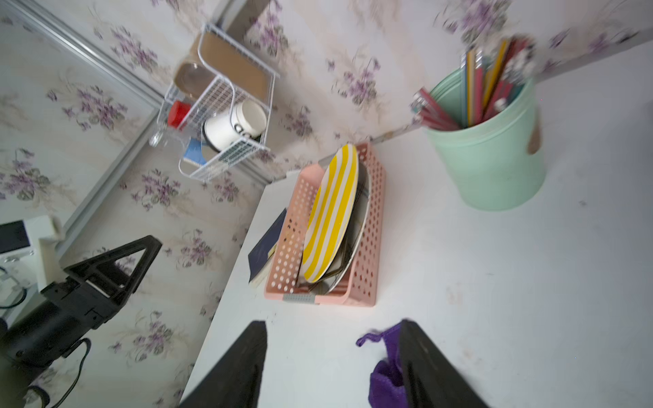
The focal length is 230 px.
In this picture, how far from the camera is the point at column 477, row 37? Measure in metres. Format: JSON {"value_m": 0.389}
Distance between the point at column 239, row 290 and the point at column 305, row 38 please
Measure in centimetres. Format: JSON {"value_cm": 61.8}
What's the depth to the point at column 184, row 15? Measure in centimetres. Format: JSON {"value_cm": 48.1}
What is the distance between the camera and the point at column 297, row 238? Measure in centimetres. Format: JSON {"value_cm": 53.8}
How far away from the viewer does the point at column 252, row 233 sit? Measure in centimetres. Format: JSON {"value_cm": 78.1}
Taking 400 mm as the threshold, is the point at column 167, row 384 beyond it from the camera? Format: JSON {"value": true}
